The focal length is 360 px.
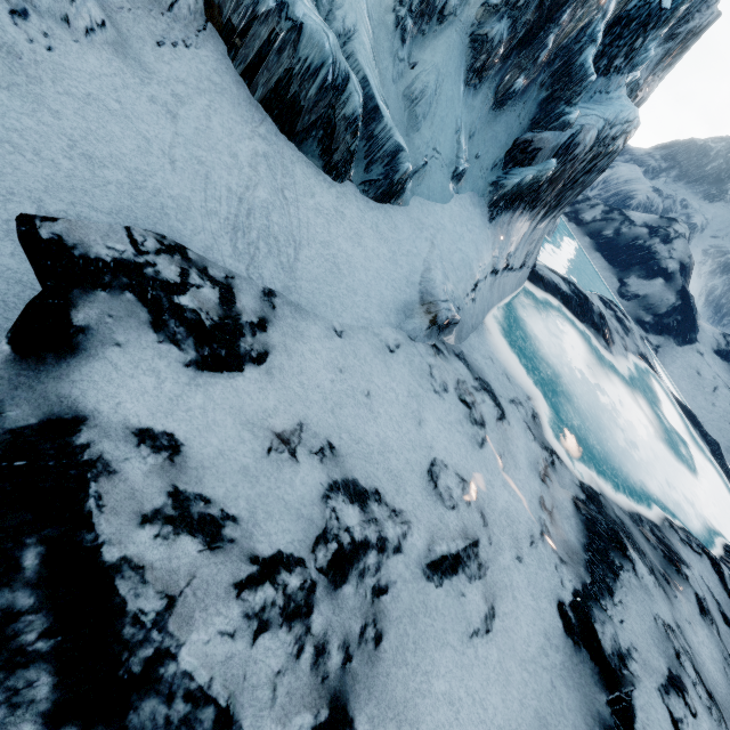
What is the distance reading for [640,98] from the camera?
20500 mm

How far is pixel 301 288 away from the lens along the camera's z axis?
6.05m

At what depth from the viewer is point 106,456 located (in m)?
3.30

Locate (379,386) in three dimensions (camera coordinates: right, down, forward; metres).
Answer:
(0.25, 0.37, 6.41)

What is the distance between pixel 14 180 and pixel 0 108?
74cm

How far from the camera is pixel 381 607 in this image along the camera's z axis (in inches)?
173

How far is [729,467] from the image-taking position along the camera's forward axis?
25516 mm

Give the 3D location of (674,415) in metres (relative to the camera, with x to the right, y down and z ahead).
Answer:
(19.93, 3.27, 23.48)

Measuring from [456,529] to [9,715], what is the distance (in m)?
5.10

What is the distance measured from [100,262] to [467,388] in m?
6.77

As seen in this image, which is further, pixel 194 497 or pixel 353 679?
pixel 353 679

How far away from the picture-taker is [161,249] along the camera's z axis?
4473 mm

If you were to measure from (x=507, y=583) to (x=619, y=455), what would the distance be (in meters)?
11.0

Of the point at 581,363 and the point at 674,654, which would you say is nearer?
the point at 674,654

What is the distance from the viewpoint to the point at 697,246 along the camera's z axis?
5838 cm

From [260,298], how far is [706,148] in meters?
92.7

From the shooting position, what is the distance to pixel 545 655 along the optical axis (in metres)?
5.83

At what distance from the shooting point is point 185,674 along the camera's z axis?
288cm

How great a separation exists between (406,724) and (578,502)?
7.16 m

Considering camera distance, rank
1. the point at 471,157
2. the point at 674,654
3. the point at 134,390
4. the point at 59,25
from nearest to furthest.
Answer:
the point at 134,390 < the point at 59,25 < the point at 674,654 < the point at 471,157

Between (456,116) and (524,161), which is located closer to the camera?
(456,116)

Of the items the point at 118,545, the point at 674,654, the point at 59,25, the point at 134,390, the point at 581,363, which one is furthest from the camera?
the point at 581,363

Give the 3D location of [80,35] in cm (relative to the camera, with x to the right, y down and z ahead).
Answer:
(-336, -389, 431)
